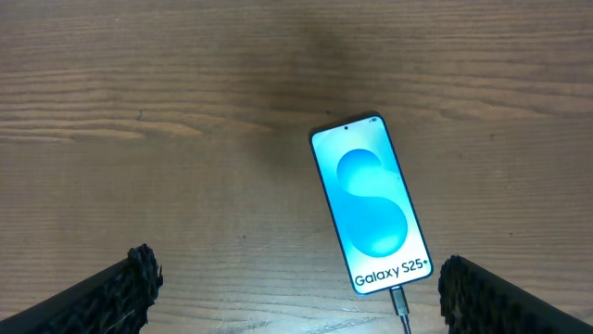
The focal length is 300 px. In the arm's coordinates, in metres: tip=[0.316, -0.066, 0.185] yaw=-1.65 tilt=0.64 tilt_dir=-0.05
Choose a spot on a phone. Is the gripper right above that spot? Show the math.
Phone: at (385, 254)
Where the gripper would land: (302, 239)
Gap right in the image ≈ 0.076 m
Gap up in the image ≈ -0.013 m
Image right, in the arm's axes = (cos(yaw), sin(yaw)) = (cos(-1.65), sin(-1.65)) = (-0.079, -0.997)
Image up, in the arm's axes = (-sin(yaw), cos(yaw)) = (0.997, -0.079)
Move = gap right × image right + gap up × image up = 0.076 × (-0.079, -0.997) + (-0.013) × (0.997, -0.079) = (-0.019, -0.075) m
Goal = tip + move = (0.316, -0.066) + (-0.019, -0.075) = (0.297, -0.141) m
Distance to move = √((-0.019)² + (-0.075)²) = 0.077 m
Lined up (within 0.02 m)? 0.077 ≥ 0.02, so no
